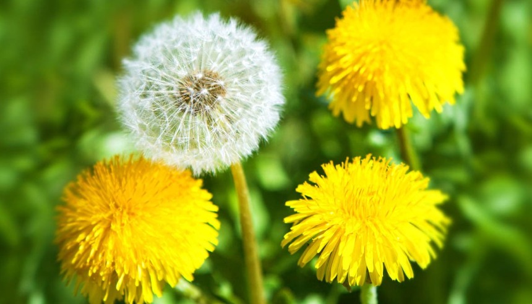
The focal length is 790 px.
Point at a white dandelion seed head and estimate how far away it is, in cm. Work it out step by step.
Pixel: (200, 92)
Opposite edges: (118, 104), (280, 81)
Span in pixels = √((280 - 118)² + (104 - 81)²) = 164 px
True span ≈ 4.4 cm
Distance = focal length × true span / span in pixels = 790 × 4.4 / 164 = 21.2 cm
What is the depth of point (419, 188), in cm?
20.2
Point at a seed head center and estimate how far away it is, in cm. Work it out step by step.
Pixel: (200, 91)
Opposite edges: (177, 101), (222, 81)
Span in pixels = √((222 - 177)² + (101 - 81)²) = 49 px
True span ≈ 1.3 cm
Distance = focal length × true span / span in pixels = 790 × 1.3 / 49 = 21.0 cm
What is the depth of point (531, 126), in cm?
27.5
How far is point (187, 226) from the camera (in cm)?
20.4
